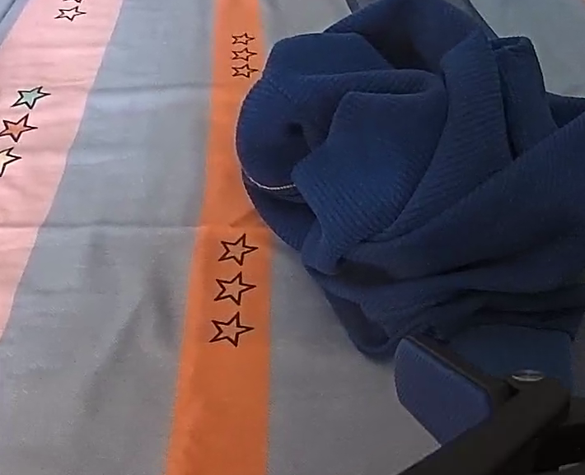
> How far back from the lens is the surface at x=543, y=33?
59.9cm
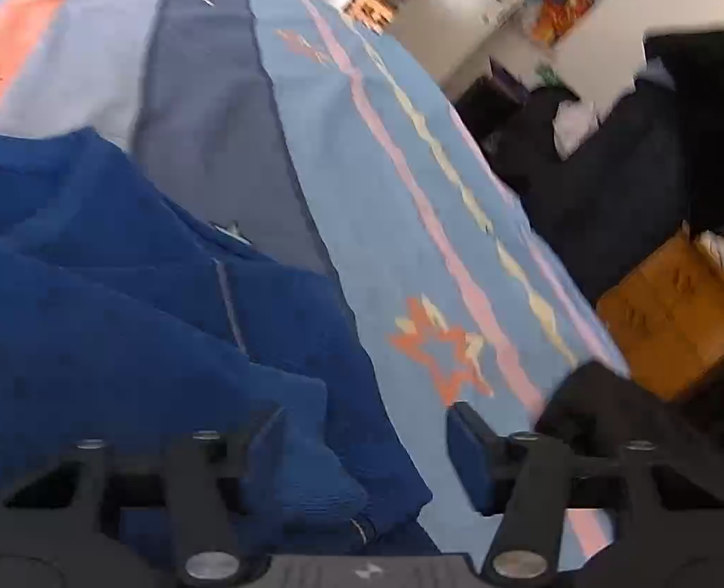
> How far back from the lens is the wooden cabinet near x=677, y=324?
111.9cm
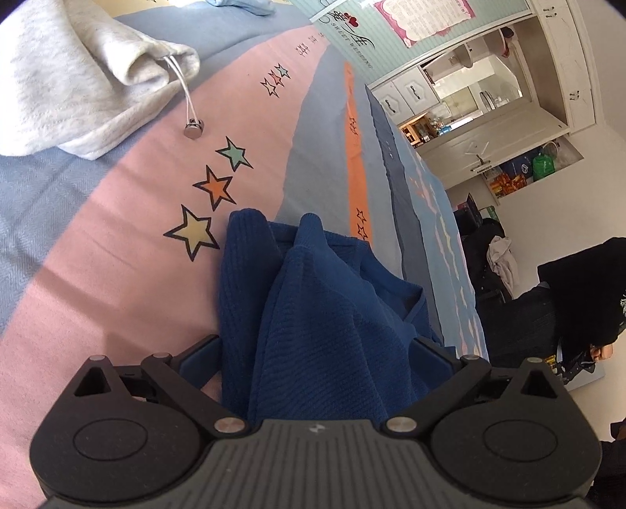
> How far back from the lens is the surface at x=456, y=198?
232.6cm
